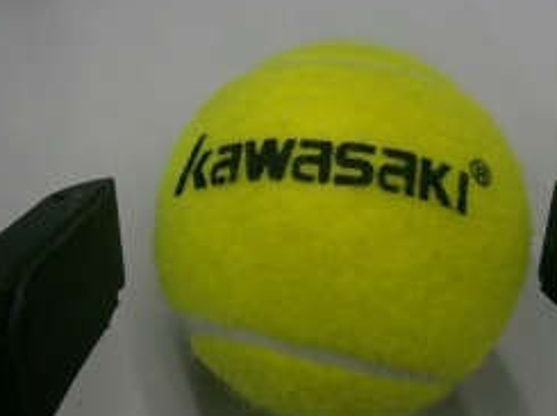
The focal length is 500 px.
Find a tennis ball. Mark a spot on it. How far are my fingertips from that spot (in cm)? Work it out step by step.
Where the fingertips would meet: at (329, 201), depth ~ 11.2 cm
Tennis ball: at (342, 233), depth ~ 6.2 cm
Ahead = object depth - fingertip depth = 6.2 - 11.2 = -5.0 cm
Right of the fingertips ~ -0.2 cm
Down from the fingertips ~ 0.1 cm
Distance = sqrt(ahead**2 + right**2 + down**2) = sqrt((-5.0)**2 + (-0.2)**2 + 0.1**2) = 5.0 cm
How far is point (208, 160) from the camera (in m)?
0.07
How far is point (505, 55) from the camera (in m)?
0.15
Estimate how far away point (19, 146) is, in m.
0.14
